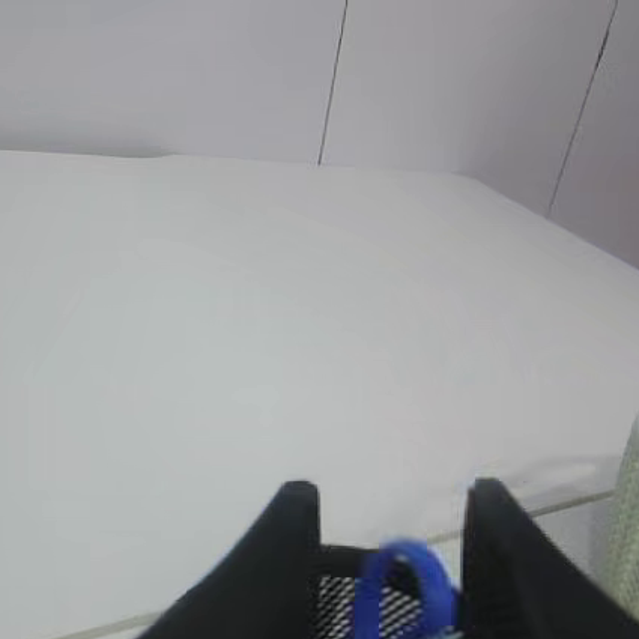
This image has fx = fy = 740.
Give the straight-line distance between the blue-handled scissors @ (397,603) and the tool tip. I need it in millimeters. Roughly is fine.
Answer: Around 73 millimetres to the blue-handled scissors @ (397,603).
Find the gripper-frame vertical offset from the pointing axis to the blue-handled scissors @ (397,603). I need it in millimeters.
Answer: Shift 55 millimetres down.
